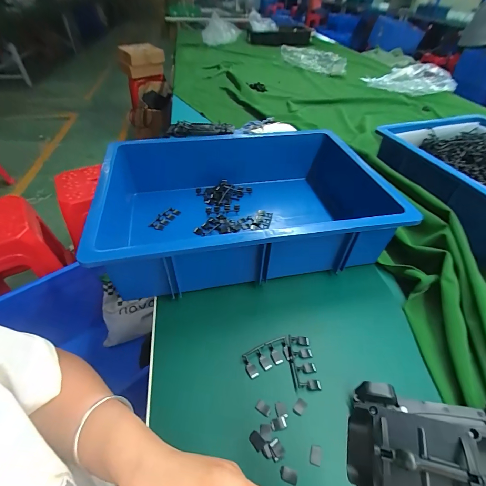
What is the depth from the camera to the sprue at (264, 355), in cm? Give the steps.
Edges: (244, 368), (287, 346)
True size across the line of sight ≈ 6.0 cm
Size in the image = √((287 − 244)² + (368 − 346)²) = 48 px
Focal length ≈ 280 px
Distance from the camera = focal length × true size ÷ size in the image = 280 × 6.0 ÷ 48 = 35.0 cm
